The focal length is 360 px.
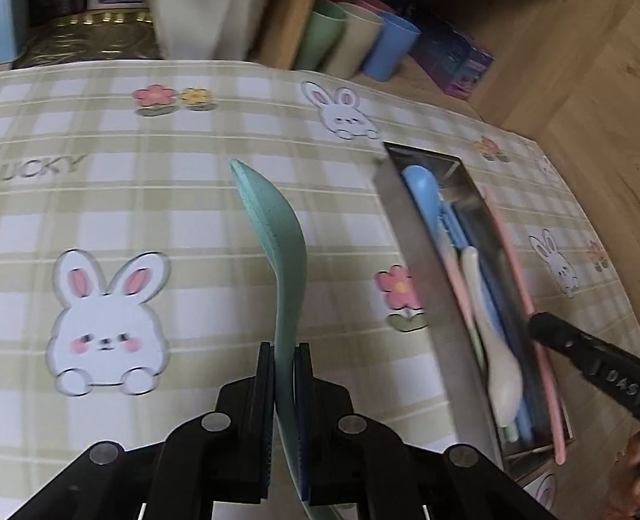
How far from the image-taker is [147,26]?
42.3cm

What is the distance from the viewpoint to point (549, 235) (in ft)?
1.386

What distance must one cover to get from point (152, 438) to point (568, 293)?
1.462 ft

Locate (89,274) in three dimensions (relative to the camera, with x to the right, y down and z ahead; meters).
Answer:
(-0.140, 0.009, 0.190)

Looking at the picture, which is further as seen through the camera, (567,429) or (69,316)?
(567,429)

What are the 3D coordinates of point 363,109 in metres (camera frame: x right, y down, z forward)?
(0.055, -0.179, 0.407)

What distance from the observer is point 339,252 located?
0.269m

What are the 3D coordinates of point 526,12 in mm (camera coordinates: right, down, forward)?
(380, -429, 453)

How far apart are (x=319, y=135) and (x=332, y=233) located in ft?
0.401

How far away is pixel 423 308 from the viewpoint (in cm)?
26.5

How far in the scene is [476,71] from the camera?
0.571m

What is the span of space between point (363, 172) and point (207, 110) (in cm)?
15.9

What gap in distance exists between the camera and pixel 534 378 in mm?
247

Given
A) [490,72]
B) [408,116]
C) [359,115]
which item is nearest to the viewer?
[359,115]

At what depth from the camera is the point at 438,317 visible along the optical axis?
246 millimetres

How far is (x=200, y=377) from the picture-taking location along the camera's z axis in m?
0.186

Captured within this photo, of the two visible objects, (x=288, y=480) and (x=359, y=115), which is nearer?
(x=288, y=480)

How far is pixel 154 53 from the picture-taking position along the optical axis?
379 mm

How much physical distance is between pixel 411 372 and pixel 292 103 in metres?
0.286

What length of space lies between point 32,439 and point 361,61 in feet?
1.857

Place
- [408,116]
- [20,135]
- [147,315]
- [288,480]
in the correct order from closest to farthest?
[288,480] < [147,315] < [20,135] < [408,116]

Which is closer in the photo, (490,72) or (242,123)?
(242,123)

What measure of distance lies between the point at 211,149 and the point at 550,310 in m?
0.374
